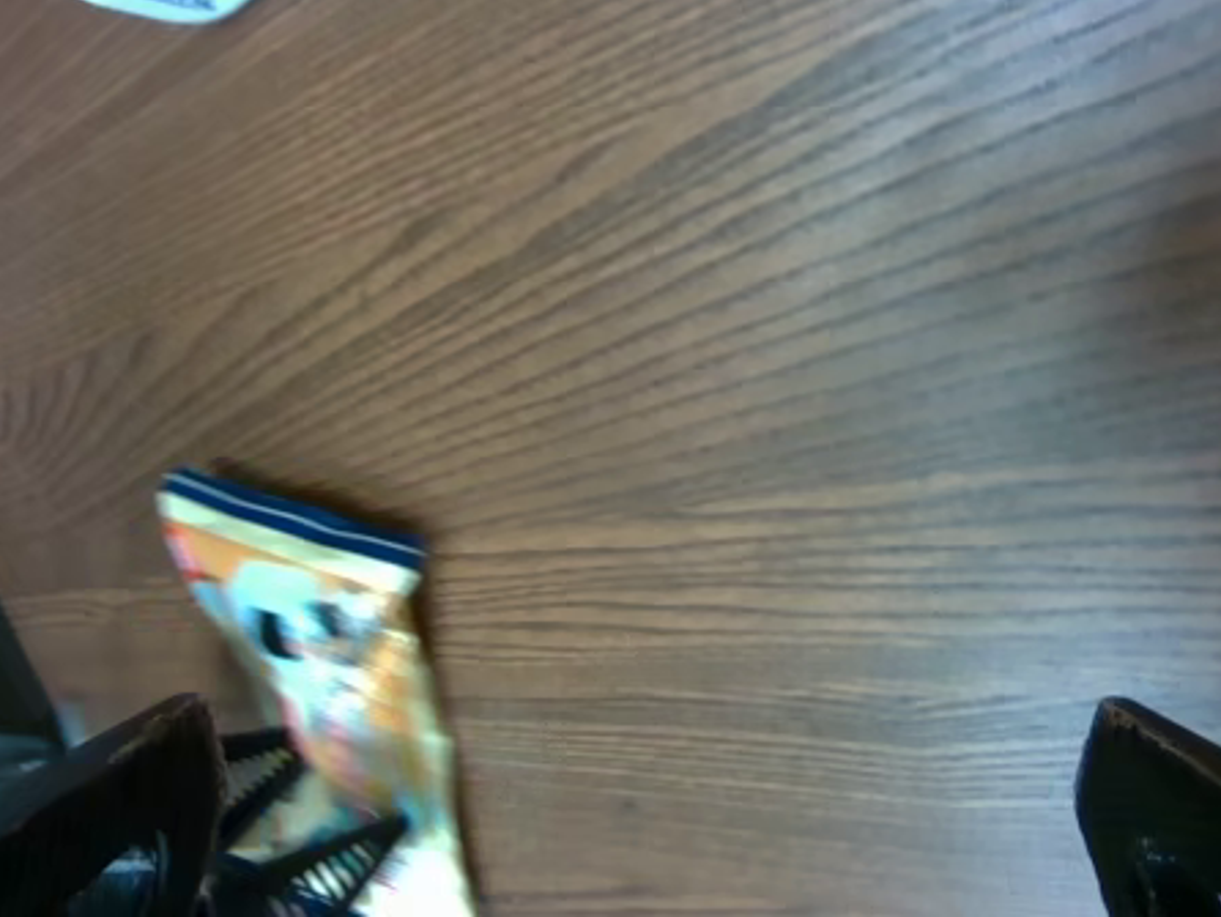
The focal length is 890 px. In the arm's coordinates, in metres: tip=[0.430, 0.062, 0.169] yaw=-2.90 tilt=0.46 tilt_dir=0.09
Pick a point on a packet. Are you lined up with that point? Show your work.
Packet: pixel (299, 576)
Spot straight below the gripper: (934, 345)
Error right in the picture ≈ -0.241 m
Error up in the picture ≈ -0.127 m
Picture right, in the arm's axes = (cos(yaw), sin(yaw)) = (cos(-2.90), sin(-2.90)) = (-0.971, -0.239)
Picture up, in the arm's axes = (-sin(yaw), cos(yaw)) = (0.239, -0.971)
Move = error right · picture right + error up · picture up = -0.241 · (-0.971, -0.239) + (-0.127) · (0.239, -0.971) = (0.204, 0.181) m
New position = tip + move = (0.430, 0.062) + (0.204, 0.181) = (0.634, 0.243) m
Distance to move = √(0.204² + 0.181²) = 0.273 m
Lined up (within 0.02 m)? 0.273 ≥ 0.02, so no
